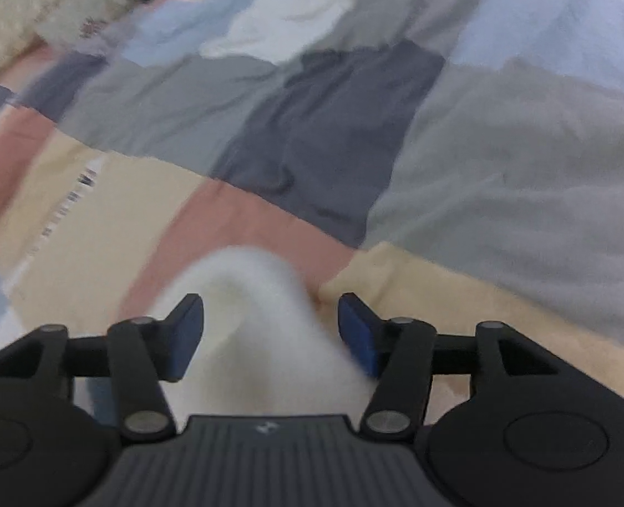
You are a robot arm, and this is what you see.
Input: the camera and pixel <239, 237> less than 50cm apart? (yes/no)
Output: yes
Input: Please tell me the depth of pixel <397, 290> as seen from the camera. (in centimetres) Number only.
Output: 20.1
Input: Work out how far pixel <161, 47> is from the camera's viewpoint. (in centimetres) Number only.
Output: 51.9
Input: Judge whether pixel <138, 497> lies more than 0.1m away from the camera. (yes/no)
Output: no
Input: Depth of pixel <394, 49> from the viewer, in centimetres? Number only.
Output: 27.0
